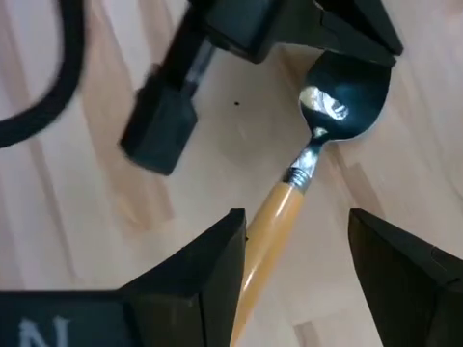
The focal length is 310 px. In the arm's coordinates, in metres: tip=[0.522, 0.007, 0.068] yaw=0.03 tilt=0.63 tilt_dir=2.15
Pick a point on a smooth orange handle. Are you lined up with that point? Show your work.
Smooth orange handle: at (269, 231)
Going straight down, the gripper lands at: (334, 224)
Gap right in the image ≈ -0.018 m
Gap up in the image ≈ -0.003 m
Image right, in the arm's axes = (cos(yaw), sin(yaw)) = (cos(0.03), sin(0.03)) = (1.000, 0.030)
Image up, in the arm's axes = (-sin(yaw), cos(yaw)) = (-0.030, 1.000)
Move = gap right × image right + gap up × image up = -0.018 × (1.000, 0.030) + (-0.003) × (-0.030, 1.000) = (-0.018, -0.004) m
Goal = tip + move = (0.522, 0.007) + (-0.018, -0.004) = (0.504, 0.003) m
Distance to move = √((-0.018)² + (-0.004)²) = 0.018 m
Lined up (within 0.02 m)? 0.018 < 0.02, so yes
